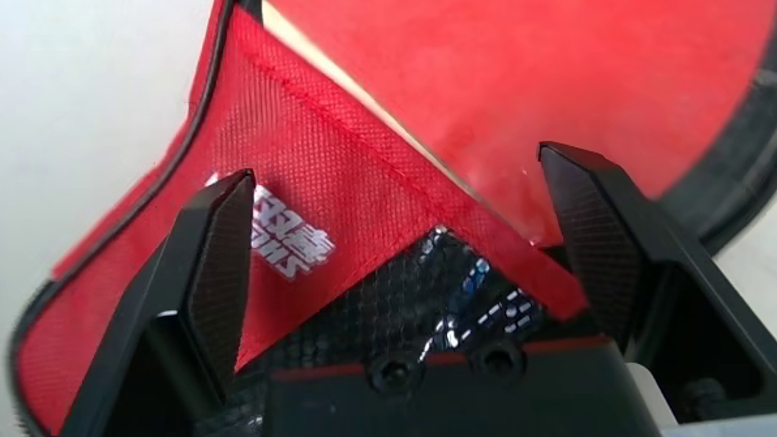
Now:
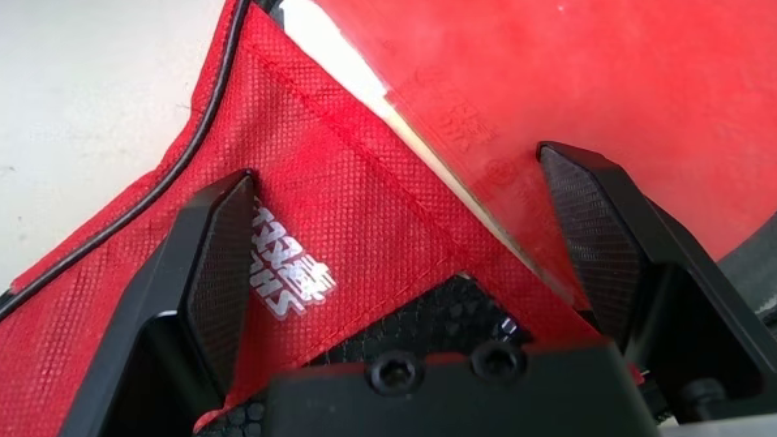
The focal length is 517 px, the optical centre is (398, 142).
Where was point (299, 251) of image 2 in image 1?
[299, 221]
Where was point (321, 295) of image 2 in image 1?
[323, 257]
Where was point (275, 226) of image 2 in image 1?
[275, 202]
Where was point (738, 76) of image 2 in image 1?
[680, 39]
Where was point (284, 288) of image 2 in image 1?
[290, 255]
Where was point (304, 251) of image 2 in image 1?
[304, 221]
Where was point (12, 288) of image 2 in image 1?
[52, 277]
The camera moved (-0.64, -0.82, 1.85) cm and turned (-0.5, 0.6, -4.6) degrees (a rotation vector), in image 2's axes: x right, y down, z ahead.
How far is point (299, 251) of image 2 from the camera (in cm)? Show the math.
In image 1: (299, 221)
Lens distortion: small
Without the rotation = (299, 221) rotated by (0.5, -0.6, 4.6) degrees = (288, 208)
Shift in y = 208 - 251 = -43 px
Pixels from centre = 208 - 142 = 66 px
Depth = (focal length * move down - pixels from centre * move ahead) / shift = (517 * (-0.82) - 66 * 1.85) / (-43) = (-423.94 - 122.1) / (-43) = -546.04 / (-43) = 12.7 cm
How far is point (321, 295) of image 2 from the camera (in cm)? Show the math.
In image 1: (323, 257)
Lens distortion: small
Without the rotation = (323, 257) rotated by (0.5, -0.6, 4.6) degrees = (309, 246)
Shift in y = 246 - 295 = -49 px
Pixels from centre = 246 - 142 = 104 px
Depth = (focal length * move down - pixels from centre * move ahead) / shift = (517 * (-0.82) - 104 * 1.85) / (-49) = (-423.94 - 192.4) / (-49) = -616.34 / (-49) = 12.6 cm
